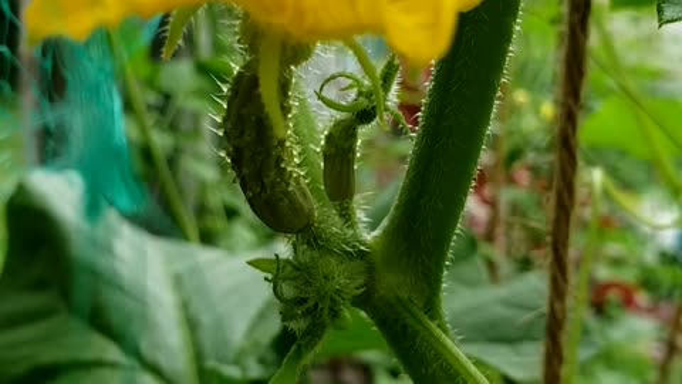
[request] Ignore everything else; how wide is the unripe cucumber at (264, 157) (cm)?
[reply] Looks like 1 centimeter.
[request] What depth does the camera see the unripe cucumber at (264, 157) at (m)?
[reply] The unripe cucumber at (264, 157) sits about 0.30 meters away.
